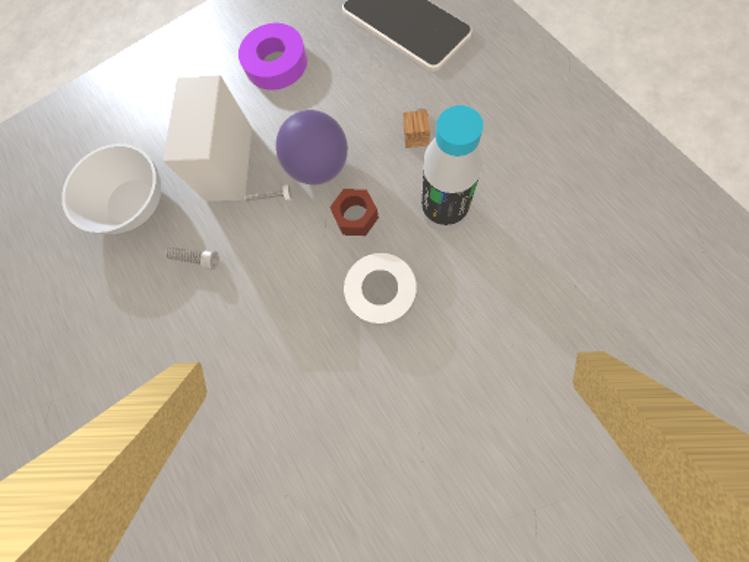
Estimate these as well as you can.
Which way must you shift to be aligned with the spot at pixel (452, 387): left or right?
Right.

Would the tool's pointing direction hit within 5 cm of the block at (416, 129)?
No.

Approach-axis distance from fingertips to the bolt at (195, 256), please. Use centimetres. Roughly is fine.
26 cm.

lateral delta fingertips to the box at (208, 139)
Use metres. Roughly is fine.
Left: 0.15 m.

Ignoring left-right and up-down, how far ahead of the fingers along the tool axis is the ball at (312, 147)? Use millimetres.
262 mm.

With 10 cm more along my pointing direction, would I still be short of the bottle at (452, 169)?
Yes.

